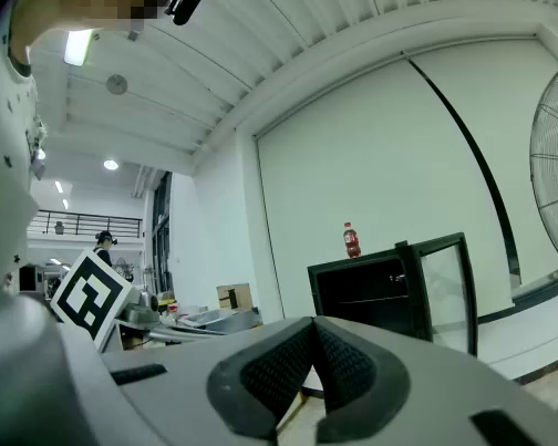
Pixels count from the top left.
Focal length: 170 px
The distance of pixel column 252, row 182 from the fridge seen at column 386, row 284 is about 1.5 meters.
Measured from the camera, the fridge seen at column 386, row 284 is 0.5 meters away.
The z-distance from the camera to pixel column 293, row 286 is 1.3 meters.
